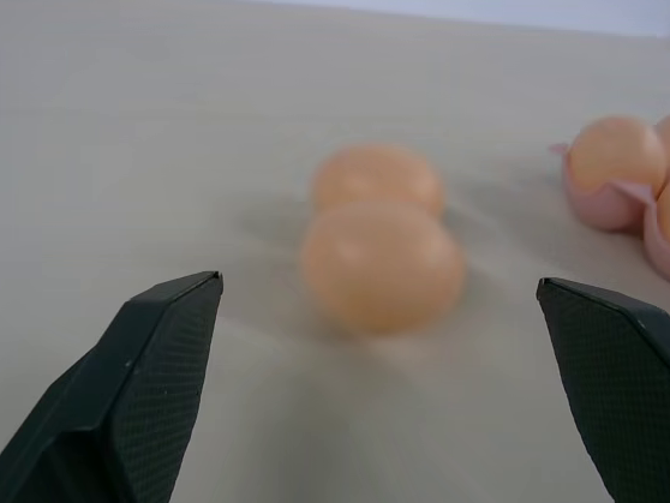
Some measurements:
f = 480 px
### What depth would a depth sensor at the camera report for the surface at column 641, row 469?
0.066 meters

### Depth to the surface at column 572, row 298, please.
0.089 meters

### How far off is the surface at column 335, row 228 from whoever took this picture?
0.141 meters

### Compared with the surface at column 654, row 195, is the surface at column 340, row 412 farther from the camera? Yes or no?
no

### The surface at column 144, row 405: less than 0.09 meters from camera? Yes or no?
yes

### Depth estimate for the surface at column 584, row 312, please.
0.084 meters

